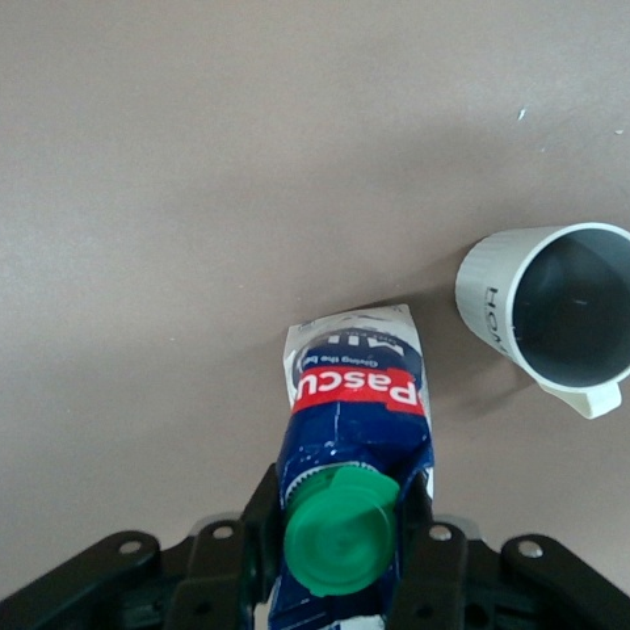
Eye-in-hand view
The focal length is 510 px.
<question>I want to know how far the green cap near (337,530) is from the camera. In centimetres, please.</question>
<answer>12.6 centimetres</answer>
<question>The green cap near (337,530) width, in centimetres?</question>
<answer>2.8 centimetres</answer>
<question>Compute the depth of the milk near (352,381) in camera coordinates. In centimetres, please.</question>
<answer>16.4 centimetres</answer>
